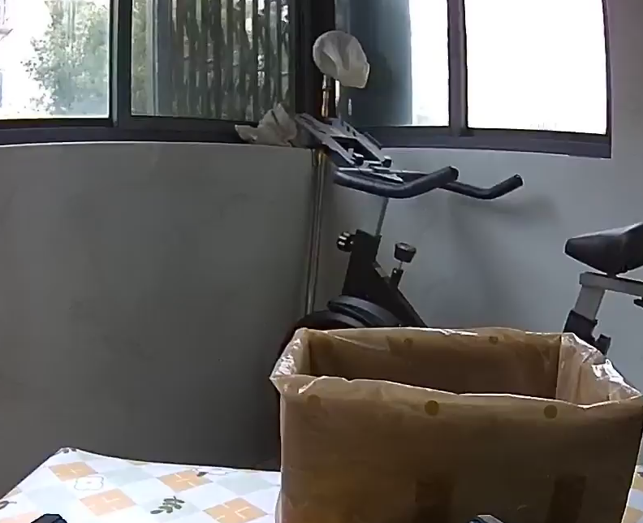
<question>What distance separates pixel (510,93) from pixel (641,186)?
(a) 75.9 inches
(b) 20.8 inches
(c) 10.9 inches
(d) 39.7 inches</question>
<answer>(b) 20.8 inches</answer>
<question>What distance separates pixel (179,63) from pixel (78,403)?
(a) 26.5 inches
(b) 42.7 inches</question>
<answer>(b) 42.7 inches</answer>
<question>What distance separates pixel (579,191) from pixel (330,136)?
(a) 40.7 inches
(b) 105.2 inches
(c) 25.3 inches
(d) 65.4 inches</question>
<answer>(c) 25.3 inches</answer>
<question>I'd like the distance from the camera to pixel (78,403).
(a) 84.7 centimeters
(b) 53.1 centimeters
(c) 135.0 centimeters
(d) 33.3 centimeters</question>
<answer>(c) 135.0 centimeters</answer>
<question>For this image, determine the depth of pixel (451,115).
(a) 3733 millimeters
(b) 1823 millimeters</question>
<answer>(b) 1823 millimeters</answer>
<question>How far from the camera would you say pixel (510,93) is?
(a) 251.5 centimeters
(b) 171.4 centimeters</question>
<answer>(b) 171.4 centimeters</answer>
